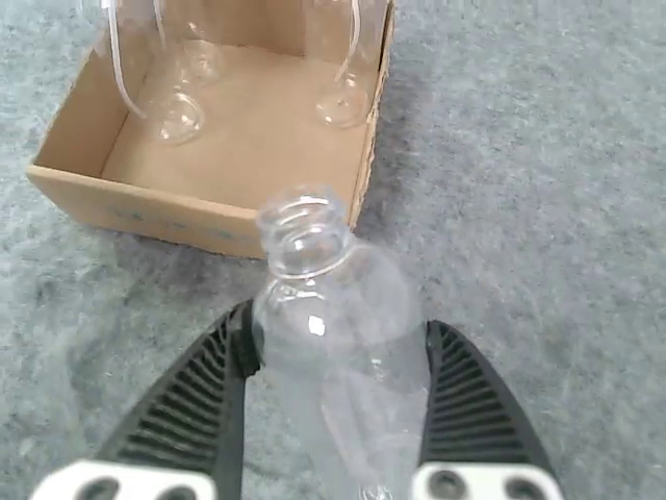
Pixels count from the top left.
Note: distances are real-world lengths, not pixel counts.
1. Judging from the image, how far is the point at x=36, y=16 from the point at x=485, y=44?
About 33.6 centimeters
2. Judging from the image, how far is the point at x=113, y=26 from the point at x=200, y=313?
About 15.2 centimeters
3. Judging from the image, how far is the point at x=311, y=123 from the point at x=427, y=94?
About 8.6 centimeters
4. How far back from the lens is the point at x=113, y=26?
About 23.6 centimeters
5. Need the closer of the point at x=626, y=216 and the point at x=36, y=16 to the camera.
The point at x=626, y=216
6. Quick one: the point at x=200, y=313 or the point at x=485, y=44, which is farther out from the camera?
The point at x=485, y=44
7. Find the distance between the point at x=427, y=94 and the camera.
About 32.9 centimeters
